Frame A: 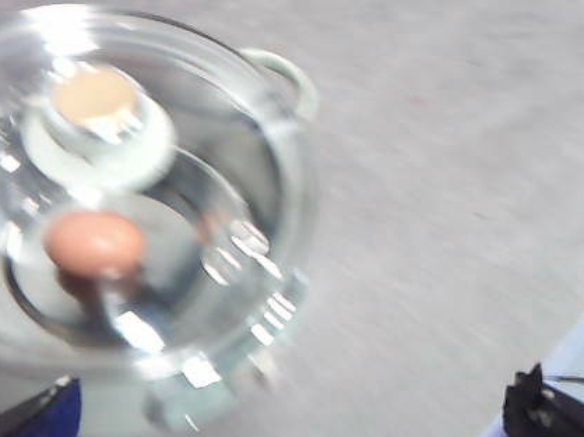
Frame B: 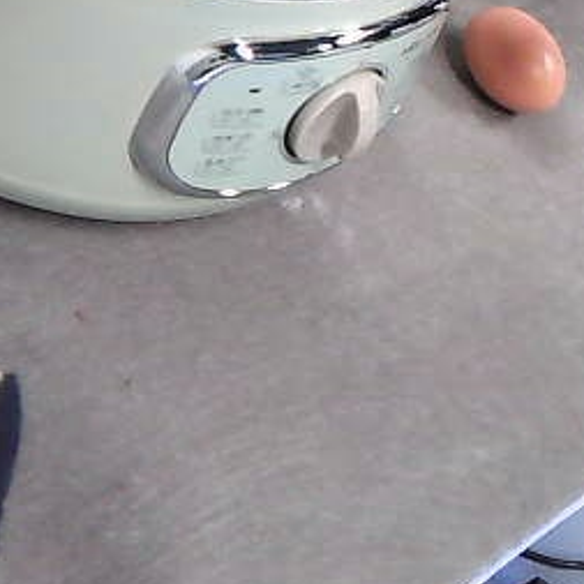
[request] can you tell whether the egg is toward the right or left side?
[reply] right
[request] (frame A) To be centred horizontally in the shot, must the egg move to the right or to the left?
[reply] right
